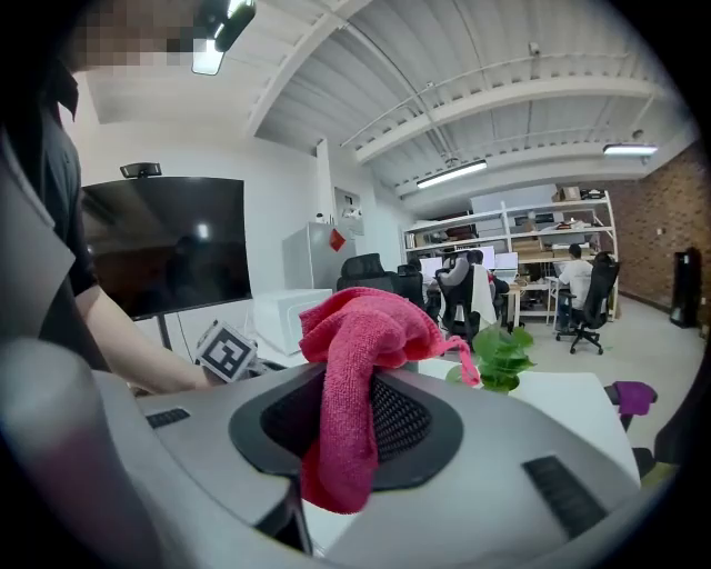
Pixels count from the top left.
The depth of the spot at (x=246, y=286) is 83.4 centimeters.
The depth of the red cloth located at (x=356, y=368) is 8.7 centimeters.
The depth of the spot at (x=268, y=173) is 150.4 centimeters.
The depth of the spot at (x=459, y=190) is 279.0 centimeters.
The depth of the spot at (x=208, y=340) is 17.6 centimeters.
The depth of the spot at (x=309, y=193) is 185.7 centimeters.
